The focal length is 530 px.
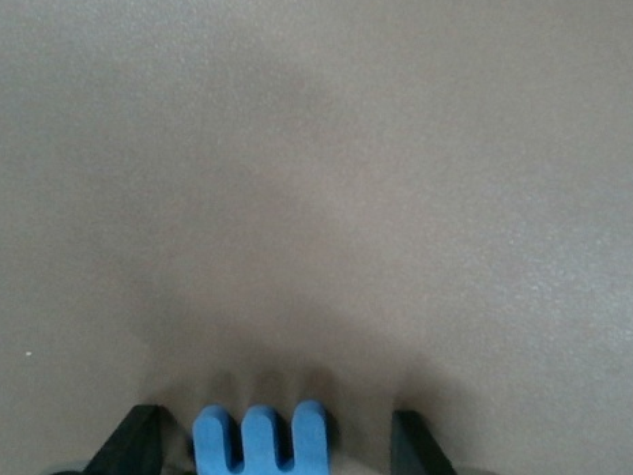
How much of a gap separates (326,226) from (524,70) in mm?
65

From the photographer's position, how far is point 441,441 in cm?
14.5

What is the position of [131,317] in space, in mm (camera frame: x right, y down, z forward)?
(-52, 22, 146)

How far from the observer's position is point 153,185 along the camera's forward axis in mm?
142

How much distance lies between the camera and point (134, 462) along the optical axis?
0.131 m

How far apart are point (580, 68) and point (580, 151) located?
0.021m

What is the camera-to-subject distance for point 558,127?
13.7 centimetres

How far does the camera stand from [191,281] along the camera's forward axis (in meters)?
0.144

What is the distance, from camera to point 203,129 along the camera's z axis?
14.1cm

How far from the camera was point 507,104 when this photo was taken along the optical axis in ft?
0.450

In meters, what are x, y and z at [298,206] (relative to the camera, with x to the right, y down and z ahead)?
(-0.005, -0.008, 0.141)

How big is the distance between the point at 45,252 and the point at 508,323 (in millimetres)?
128

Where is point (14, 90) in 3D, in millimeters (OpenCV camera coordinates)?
(-82, -40, 142)

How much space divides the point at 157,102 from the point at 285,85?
1.36 inches

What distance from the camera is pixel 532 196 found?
0.456 ft

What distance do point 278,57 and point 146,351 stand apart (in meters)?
0.088

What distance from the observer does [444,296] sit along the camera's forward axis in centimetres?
14.2

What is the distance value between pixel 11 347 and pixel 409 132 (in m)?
0.126
